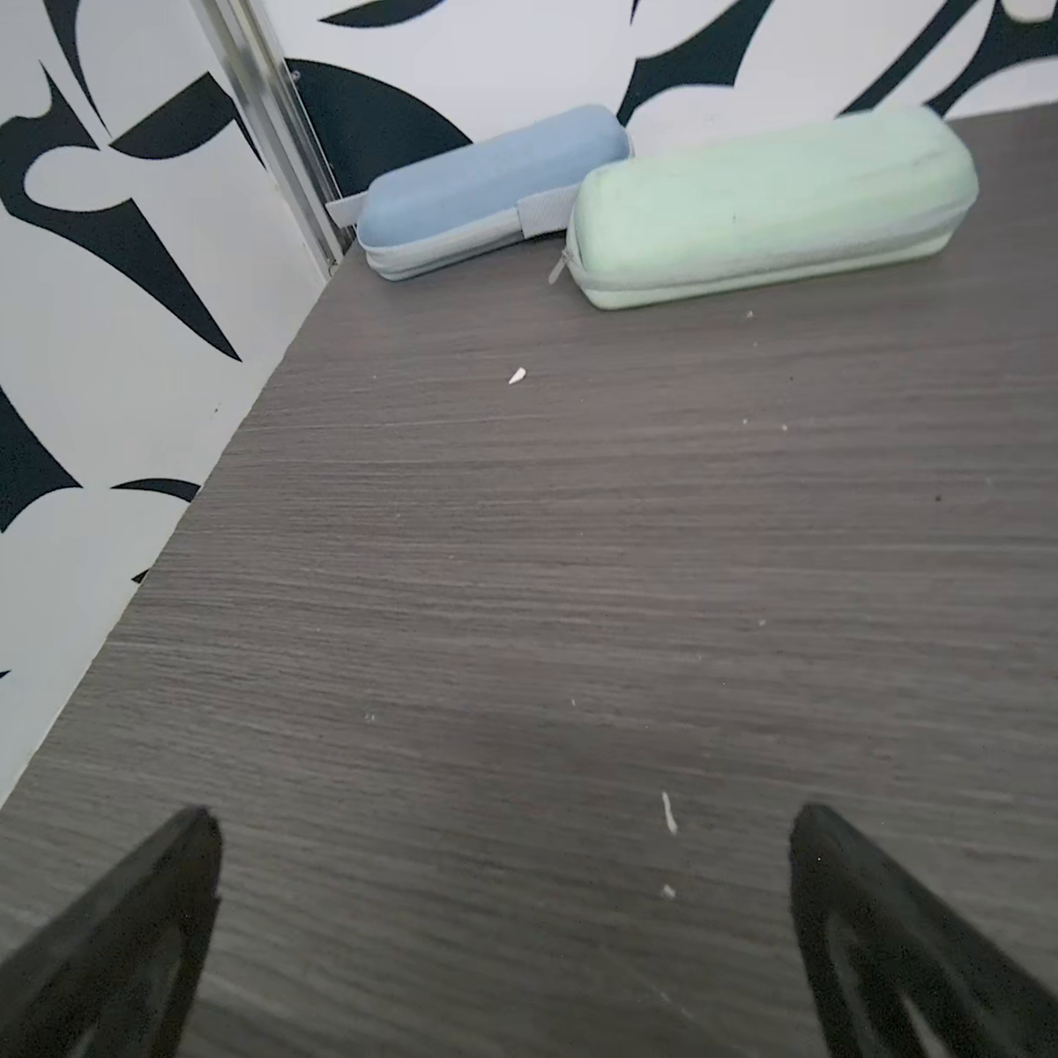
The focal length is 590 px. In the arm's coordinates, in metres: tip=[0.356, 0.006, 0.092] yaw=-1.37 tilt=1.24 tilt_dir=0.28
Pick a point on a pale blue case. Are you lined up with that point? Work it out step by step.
Pale blue case: at (485, 196)
Where the gripper would land if lowered vertically: (549, 946)
Gap right in the picture ~ -0.001 m
Gap up in the picture ~ 0.355 m
Picture right, in the arm's axes = (cos(yaw), sin(yaw)) = (cos(-1.37), sin(-1.37)) = (0.199, -0.980)
Picture up, in the arm's axes = (-sin(yaw), cos(yaw)) = (0.980, 0.199)
Move = gap right * picture right + gap up * picture up = -0.001 * (0.199, -0.980) + 0.355 * (0.980, 0.199) = (0.348, 0.072) m
New position = tip + move = (0.356, 0.006) + (0.348, 0.072) = (0.704, 0.078) m
Distance to move = sqrt(0.348**2 + 0.072**2) = 0.355 m
Lined up (within 0.02 m)? 0.355 >= 0.02, so no
